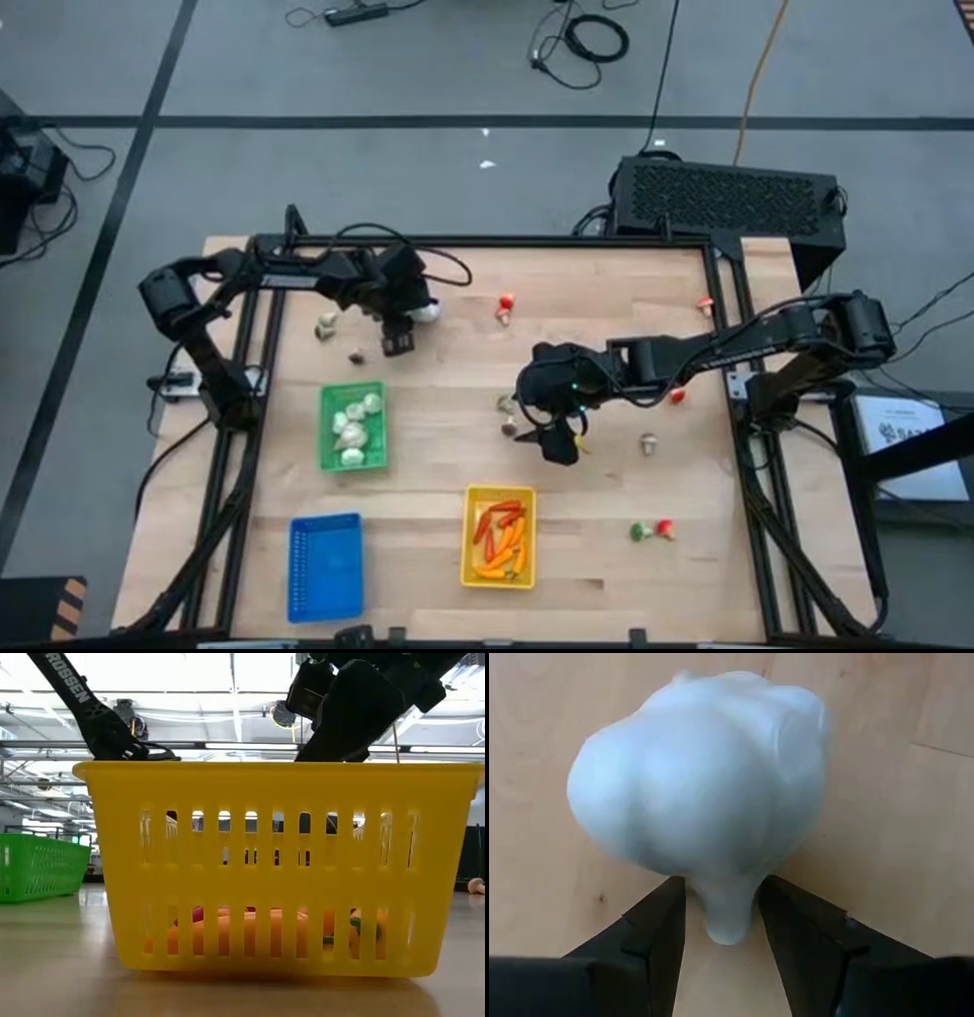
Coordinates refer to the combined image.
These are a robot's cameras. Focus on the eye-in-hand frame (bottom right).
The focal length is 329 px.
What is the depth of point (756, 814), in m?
0.080
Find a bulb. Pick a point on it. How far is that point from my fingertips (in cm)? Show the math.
Where the fingertips would meet: pixel (726, 895), depth ≈ 11.0 cm
Bulb: pixel (698, 774), depth ≈ 7.5 cm
Ahead = object depth - fingertip depth = 7.5 - 11.0 = -3.5 cm
Right of the fingertips ≈ -0.9 cm
Down from the fingertips ≈ -3.4 cm
Distance = sqrt(ahead^2 + right^2 + down^2) = sqrt((-3.5)^2 + (-0.9)^2 + (-3.4)^2) = 5.0 cm
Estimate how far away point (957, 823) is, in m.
0.098
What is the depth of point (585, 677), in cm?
10.8
